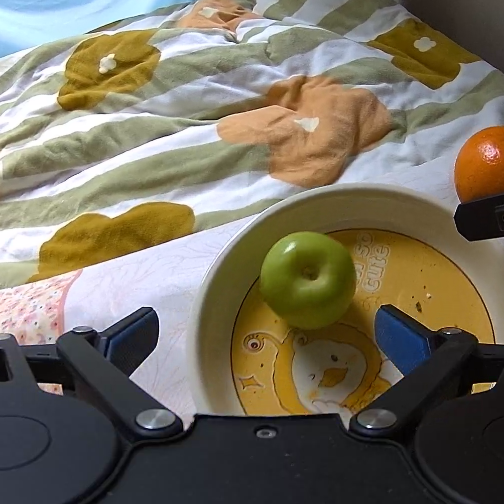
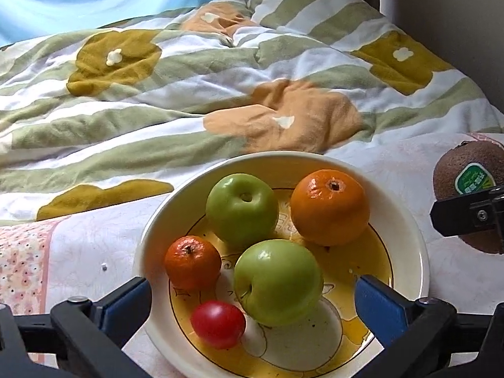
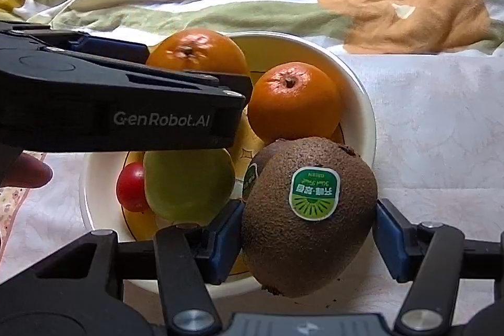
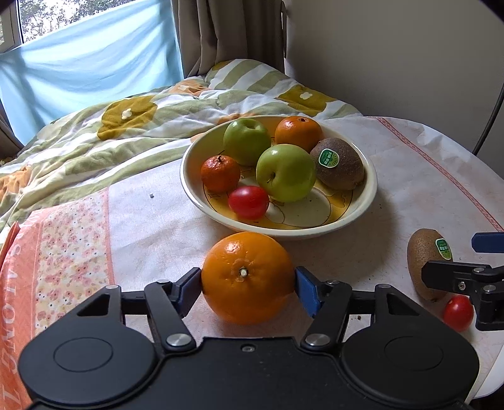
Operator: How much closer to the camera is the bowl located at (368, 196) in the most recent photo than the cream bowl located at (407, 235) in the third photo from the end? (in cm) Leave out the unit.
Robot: 5.9
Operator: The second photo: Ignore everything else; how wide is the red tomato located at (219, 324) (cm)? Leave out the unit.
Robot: 3.4
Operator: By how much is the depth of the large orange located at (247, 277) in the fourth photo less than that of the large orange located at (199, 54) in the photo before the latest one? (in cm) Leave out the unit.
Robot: 7.3
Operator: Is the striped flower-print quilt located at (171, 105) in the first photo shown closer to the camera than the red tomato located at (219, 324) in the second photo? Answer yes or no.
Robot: No.
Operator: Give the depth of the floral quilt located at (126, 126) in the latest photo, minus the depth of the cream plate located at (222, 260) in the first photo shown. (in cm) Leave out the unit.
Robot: 50.4
